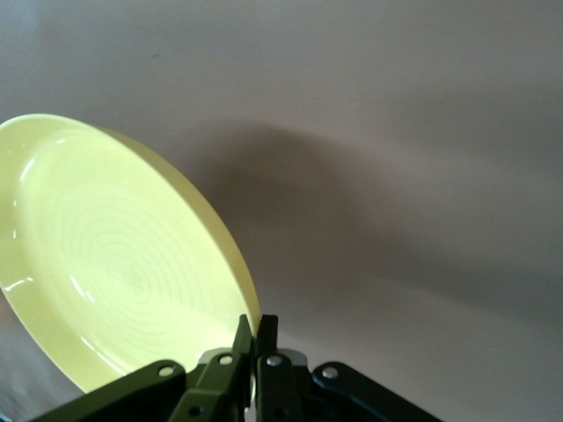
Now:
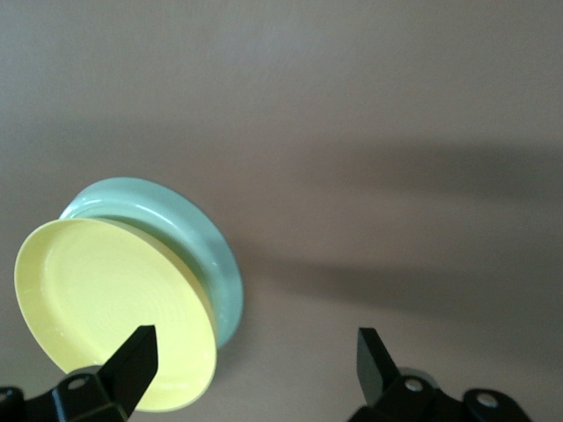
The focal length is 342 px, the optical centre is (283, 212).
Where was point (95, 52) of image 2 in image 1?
[21, 92]
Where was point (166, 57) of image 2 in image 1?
[67, 109]
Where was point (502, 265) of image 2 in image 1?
[284, 303]
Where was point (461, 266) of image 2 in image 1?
[259, 297]
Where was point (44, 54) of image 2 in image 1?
out of view
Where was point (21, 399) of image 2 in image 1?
on the gripper
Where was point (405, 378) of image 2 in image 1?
on the gripper
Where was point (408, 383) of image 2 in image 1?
on the gripper
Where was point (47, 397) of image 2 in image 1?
on the gripper
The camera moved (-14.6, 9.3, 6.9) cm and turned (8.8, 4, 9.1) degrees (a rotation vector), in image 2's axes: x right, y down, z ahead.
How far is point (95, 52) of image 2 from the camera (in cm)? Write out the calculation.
Match in image 1: (21, 92)
Lens distortion: small
Without the rotation = (21, 92) rotated by (-8.8, -4, -9.1) degrees = (-22, 188)
Disparity in y = 188 - 52 = 136 px
Pixels from centre = 188 - 212 = -24 px
Depth = (focal length * move down - pixels from centre * move ahead) / disparity = (342 * 9.3 - (-24) * 6.9) / 136 = (3180.6 - (-165.6)) / 136 = 3346.2 / 136 = 24.6 cm
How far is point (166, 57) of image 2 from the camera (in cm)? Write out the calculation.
Match in image 1: (67, 109)
Lens distortion: small
Without the rotation = (67, 109) rotated by (-8.8, -4, -9.1) degrees = (29, 198)
Disparity in y = 198 - 57 = 141 px
Pixels from centre = 198 - 212 = -14 px
Depth = (focal length * move down - pixels from centre * move ahead) / disparity = (342 * 9.3 - (-14) * 6.9) / 141 = (3180.6 - (-96.6)) / 141 = 3277.2 / 141 = 23.2 cm
